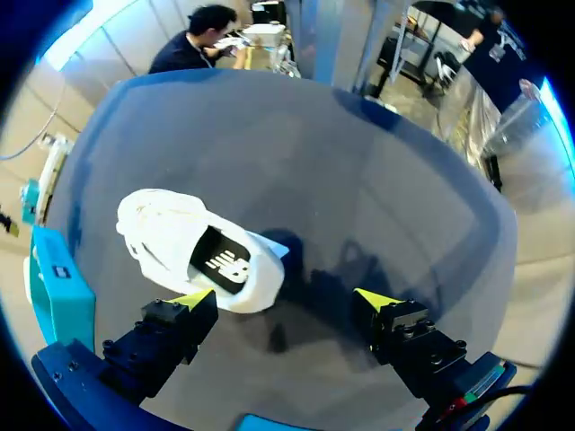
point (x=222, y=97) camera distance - 0.325m
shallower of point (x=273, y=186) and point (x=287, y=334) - Point (x=287, y=334)
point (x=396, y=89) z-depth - 1.286m
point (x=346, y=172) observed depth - 0.277m
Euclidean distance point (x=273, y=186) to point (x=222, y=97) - 0.245m
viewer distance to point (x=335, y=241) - 0.255m
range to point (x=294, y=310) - 0.237m
